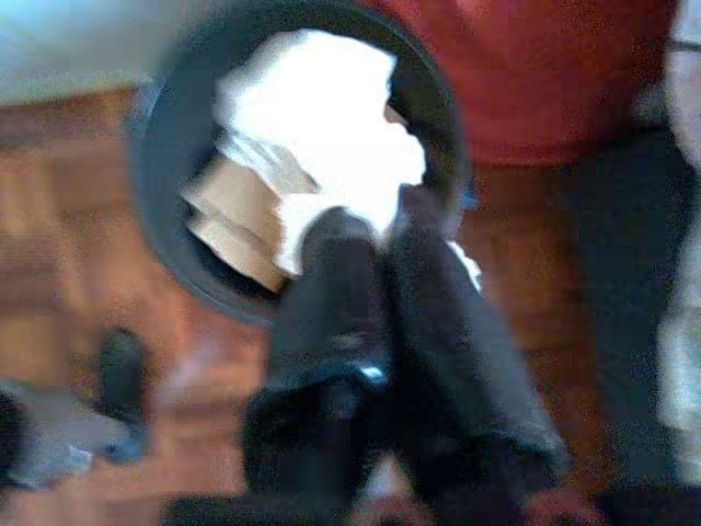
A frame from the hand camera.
If I'm looking through this camera, how far away is the spot at (194, 330)? Tell me briefly.

Close to 660 millimetres.

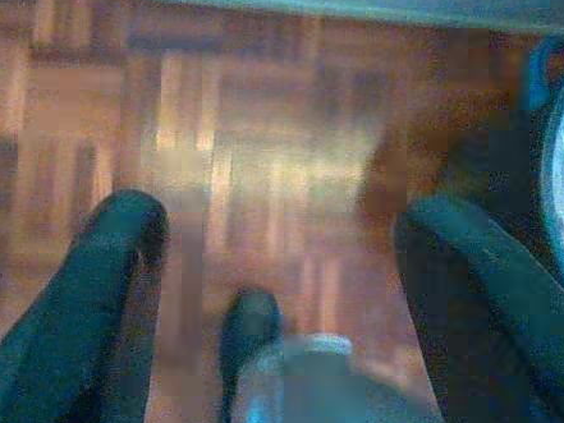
If I'm looking through this camera, how far away is the reddish-brown wooden parquet floor located at (216, 142)? Tell me briefly.

Close to 637 millimetres.

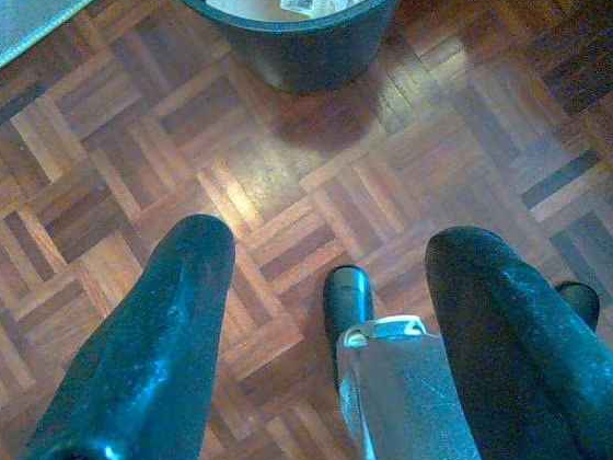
If I'm looking through this camera, how far away is the spot at (251, 314)? Tell me briefly.

Close to 659 millimetres.

